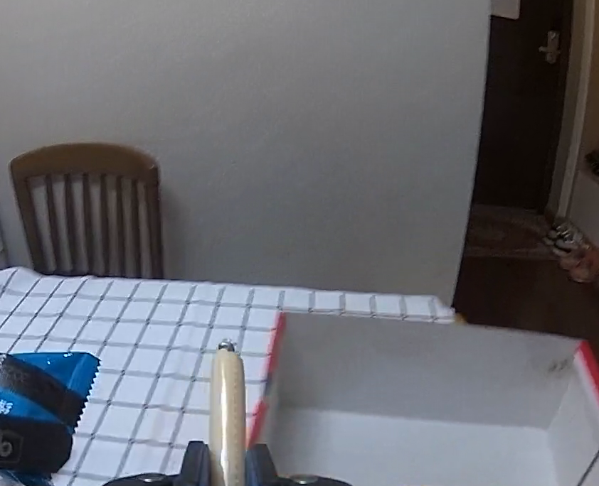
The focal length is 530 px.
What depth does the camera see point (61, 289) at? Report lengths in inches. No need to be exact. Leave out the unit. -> 24
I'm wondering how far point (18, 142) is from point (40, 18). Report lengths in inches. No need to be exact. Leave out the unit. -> 12
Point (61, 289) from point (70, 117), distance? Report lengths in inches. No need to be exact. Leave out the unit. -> 26
